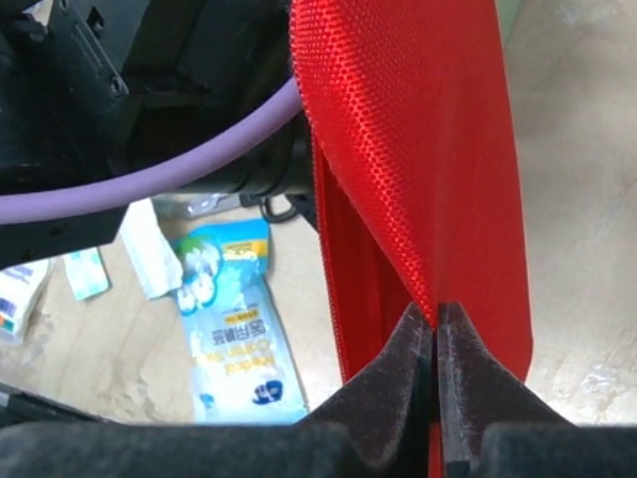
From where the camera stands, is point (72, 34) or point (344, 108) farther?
point (72, 34)

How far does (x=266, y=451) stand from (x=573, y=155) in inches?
15.48

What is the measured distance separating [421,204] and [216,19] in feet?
0.397

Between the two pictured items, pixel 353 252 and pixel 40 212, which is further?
pixel 40 212

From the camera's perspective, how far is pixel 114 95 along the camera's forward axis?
8.56 inches

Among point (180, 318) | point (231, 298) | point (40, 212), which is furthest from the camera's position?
point (180, 318)

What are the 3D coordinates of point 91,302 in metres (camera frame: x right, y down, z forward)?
(-0.178, 0.052, 0.552)

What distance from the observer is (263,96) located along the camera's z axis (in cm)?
23.9

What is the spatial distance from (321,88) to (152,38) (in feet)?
0.366

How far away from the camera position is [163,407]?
1.693 ft

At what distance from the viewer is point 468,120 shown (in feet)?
0.461

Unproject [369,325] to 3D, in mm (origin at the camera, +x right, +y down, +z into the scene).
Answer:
(14, 22, 164)

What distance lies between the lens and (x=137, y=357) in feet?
1.736

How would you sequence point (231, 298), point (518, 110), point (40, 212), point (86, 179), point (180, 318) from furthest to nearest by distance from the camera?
point (180, 318)
point (231, 298)
point (518, 110)
point (86, 179)
point (40, 212)

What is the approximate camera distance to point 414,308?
0.133 m

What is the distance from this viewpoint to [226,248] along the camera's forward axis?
1.572 ft

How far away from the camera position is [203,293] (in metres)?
0.480

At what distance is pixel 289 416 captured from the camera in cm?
46.1

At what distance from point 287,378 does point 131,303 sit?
5.90 inches

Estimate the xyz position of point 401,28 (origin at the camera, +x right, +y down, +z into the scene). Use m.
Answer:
(0.016, -0.040, 0.119)

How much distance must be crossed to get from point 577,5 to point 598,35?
0.98 inches

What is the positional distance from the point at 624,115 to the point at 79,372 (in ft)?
1.514

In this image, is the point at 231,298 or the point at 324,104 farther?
the point at 231,298
